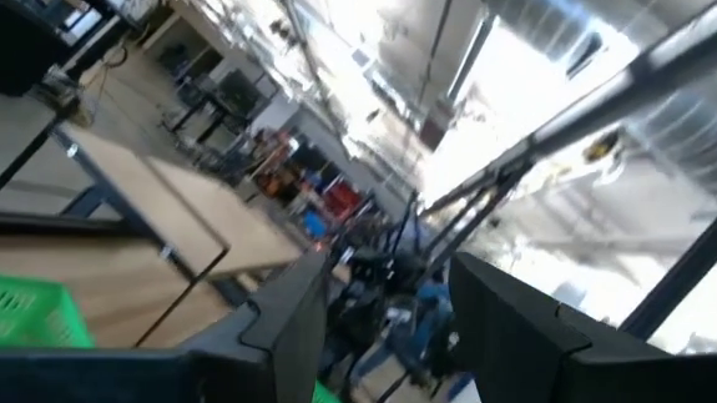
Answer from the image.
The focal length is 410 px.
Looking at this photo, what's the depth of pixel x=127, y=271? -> Roughly 0.55 m from the viewpoint.
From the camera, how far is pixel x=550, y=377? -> Pixel x=550, y=377 sits about 0.06 m away.
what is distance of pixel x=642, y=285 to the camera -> I'd estimate 2.79 m.
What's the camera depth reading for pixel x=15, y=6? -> 2.41 m, roughly.
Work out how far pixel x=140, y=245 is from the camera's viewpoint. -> I'd estimate 0.65 m.
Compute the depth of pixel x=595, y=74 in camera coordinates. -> The camera is 1.69 m from pixel x=595, y=74.
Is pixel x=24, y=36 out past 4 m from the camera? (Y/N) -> N.
